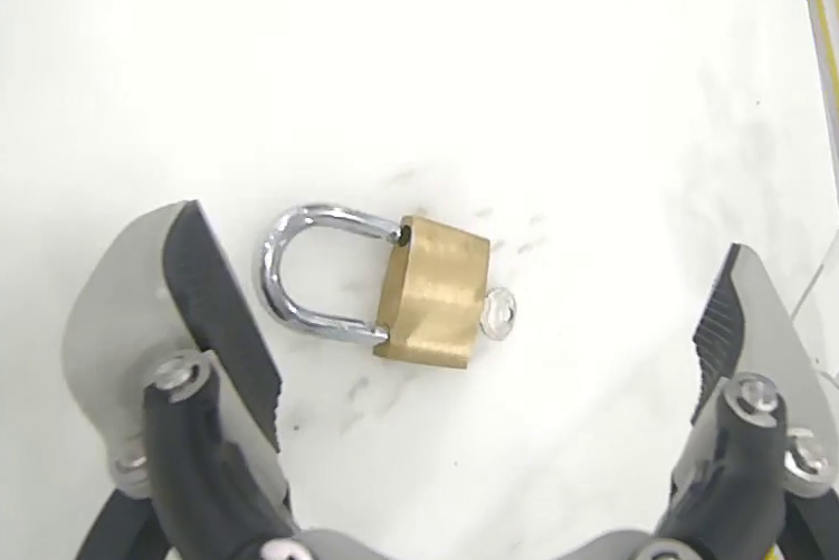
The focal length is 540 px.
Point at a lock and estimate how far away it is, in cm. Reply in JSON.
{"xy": [434, 305], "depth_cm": 16.6}
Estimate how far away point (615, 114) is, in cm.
25.7
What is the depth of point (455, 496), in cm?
18.8
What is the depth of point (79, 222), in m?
0.119
